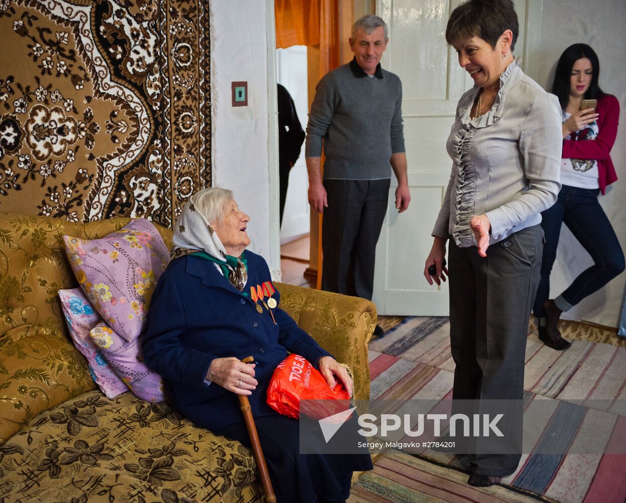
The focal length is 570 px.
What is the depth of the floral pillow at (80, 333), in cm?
163.8
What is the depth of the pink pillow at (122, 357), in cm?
160.5
